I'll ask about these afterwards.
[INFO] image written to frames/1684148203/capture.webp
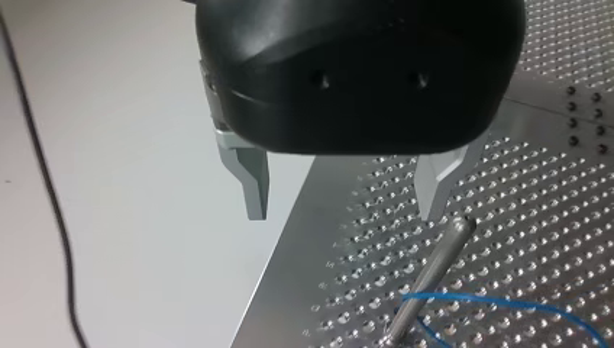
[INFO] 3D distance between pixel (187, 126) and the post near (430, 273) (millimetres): 315
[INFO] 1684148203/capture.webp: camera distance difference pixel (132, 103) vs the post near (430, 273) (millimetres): 237
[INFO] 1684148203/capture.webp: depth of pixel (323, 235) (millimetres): 384
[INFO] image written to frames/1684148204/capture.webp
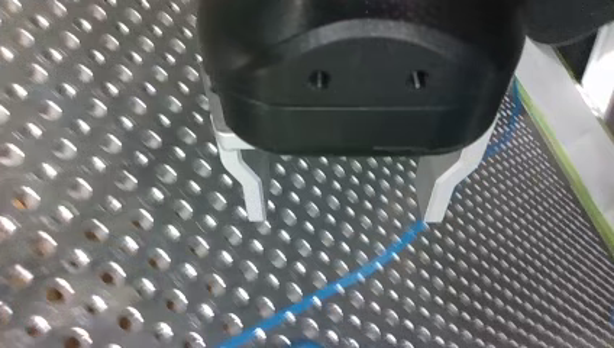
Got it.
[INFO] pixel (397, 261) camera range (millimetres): 291
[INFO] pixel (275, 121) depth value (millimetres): 86
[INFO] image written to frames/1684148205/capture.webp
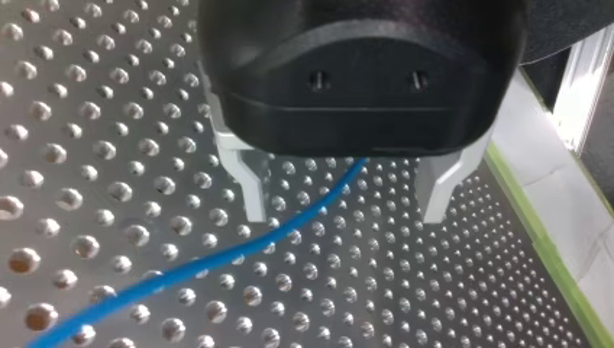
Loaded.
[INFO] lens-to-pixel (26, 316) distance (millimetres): 139
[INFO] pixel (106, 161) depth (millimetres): 183
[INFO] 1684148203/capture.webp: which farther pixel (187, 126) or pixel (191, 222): pixel (187, 126)
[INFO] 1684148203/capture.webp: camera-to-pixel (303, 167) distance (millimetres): 435
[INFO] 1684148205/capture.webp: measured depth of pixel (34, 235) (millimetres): 152
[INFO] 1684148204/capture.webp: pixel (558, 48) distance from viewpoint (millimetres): 1003
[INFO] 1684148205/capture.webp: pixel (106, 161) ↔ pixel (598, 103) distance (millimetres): 899
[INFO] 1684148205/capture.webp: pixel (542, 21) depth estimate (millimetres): 718
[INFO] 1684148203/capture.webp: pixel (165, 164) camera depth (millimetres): 428
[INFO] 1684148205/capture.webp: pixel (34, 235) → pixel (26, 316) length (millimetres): 28
